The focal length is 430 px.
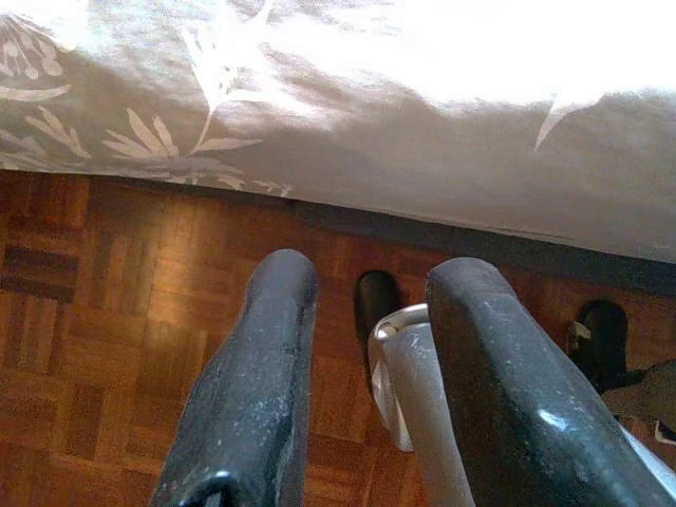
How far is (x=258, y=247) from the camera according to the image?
2.236ft

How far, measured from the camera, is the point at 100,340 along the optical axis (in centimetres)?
70.7

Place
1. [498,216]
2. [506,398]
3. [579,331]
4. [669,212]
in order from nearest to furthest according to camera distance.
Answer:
1. [506,398]
2. [669,212]
3. [498,216]
4. [579,331]

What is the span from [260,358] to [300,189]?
0.257m

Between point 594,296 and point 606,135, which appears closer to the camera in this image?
point 606,135

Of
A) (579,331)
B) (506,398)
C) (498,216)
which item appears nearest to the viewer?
(506,398)

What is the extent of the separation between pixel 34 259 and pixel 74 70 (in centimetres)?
60.0

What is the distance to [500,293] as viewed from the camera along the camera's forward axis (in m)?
0.079

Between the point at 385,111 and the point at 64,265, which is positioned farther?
the point at 64,265

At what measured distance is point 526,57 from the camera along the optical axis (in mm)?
209

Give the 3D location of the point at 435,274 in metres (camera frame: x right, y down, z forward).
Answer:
(0.023, 0.005, 0.101)

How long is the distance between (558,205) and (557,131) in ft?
0.207

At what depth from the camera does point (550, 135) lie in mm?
219

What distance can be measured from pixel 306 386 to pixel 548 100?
0.673 ft

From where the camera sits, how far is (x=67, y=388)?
71.6cm

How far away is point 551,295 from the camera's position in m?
0.666

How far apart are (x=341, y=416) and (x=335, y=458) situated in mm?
73

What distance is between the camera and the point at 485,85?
0.214m

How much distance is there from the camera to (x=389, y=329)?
35.4 centimetres

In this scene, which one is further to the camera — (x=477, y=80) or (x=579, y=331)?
(x=579, y=331)

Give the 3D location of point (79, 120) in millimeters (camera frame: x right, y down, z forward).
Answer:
(-164, -84, 268)

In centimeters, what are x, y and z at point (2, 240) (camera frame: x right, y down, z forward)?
(-56.4, -2.3, 71.2)
